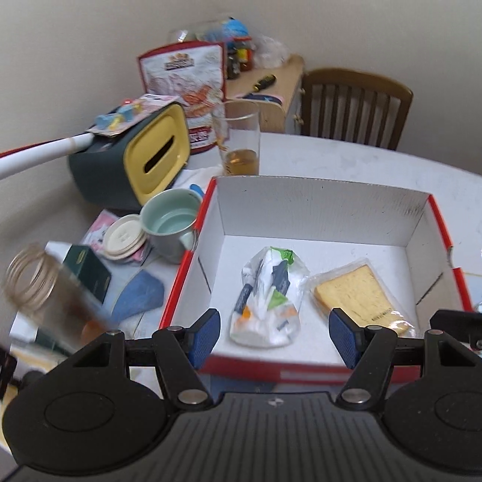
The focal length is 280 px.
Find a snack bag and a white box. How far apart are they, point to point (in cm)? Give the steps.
Snack bag: at (264, 319), depth ~ 27.4 cm
White box: at (332, 222), depth ~ 36.9 cm
Gap across the image ~ 13.8 cm
Depth gap = 36.9 - 27.4 = 9.5 cm
Straight-line distance = sqrt(gap across the image**2 + depth gap**2) = sqrt(13.8**2 + 9.5**2) = 16.8 cm
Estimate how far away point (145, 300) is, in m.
0.338
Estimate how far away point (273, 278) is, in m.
0.296
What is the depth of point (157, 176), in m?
0.423
